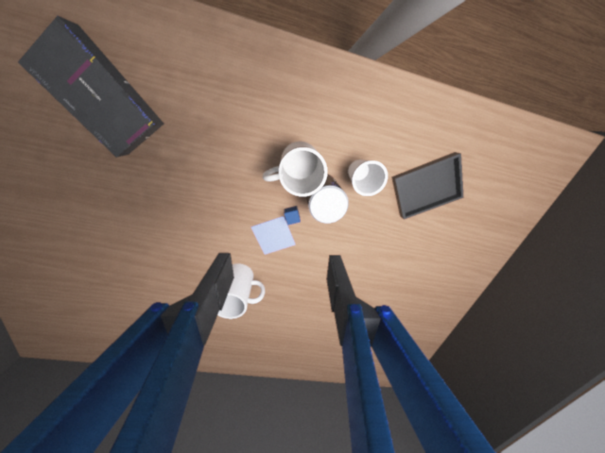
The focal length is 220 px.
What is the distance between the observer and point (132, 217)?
0.504 metres

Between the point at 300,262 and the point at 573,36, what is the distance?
1876 millimetres

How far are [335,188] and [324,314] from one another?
454mm

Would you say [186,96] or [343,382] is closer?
[186,96]

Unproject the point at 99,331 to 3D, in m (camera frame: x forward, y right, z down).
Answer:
(0.661, -0.616, 0.320)

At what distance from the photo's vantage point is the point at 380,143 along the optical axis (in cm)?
46.0

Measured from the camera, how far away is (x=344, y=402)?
2.620 ft

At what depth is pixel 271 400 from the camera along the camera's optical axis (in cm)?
74.9

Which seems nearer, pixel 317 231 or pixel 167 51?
pixel 167 51

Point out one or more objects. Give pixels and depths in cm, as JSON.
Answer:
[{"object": "tile", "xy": [273, 235], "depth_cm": 54.3}, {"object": "block", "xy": [292, 215], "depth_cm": 49.0}, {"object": "can", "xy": [328, 202], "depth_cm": 39.6}, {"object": "tray", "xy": [429, 185], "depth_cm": 50.5}, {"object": "box", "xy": [90, 87], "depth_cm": 35.9}, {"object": "cup", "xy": [368, 176], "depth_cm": 47.6}]

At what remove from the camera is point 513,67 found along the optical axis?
1.185 meters

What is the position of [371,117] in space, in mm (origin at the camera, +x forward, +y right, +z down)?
(437, 140, -219)

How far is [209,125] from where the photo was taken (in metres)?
0.427

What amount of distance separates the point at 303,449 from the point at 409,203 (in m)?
0.785

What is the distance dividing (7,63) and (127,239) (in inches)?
13.95

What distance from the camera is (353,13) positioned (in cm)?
104.9

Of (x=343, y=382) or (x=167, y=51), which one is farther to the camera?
(x=343, y=382)

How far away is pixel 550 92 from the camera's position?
124.9 centimetres
